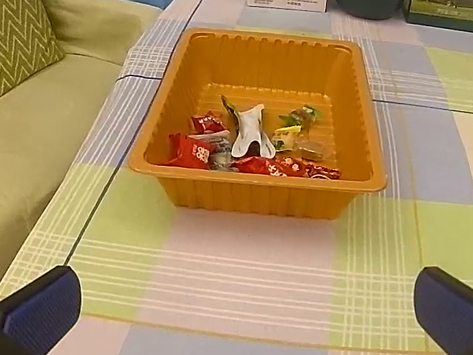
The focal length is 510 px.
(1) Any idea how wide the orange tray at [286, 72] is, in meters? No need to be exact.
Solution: 0.21 m.
